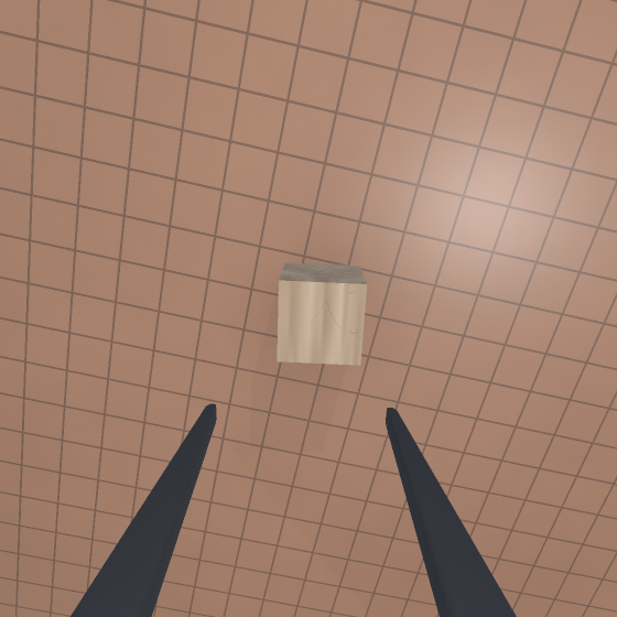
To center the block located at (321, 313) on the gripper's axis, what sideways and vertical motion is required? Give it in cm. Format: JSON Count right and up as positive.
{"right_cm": 0.7, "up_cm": 0.5}
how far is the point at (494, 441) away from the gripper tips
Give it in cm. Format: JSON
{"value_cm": 15.1}
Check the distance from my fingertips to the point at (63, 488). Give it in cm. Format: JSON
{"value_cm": 19.3}
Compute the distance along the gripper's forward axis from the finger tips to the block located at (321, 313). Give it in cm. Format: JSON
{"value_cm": 6.2}
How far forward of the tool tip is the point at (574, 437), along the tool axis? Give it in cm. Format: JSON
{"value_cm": 8.9}
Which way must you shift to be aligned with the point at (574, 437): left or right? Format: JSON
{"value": "right"}
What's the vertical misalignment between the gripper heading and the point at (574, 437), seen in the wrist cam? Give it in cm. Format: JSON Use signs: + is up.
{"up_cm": -7.3}
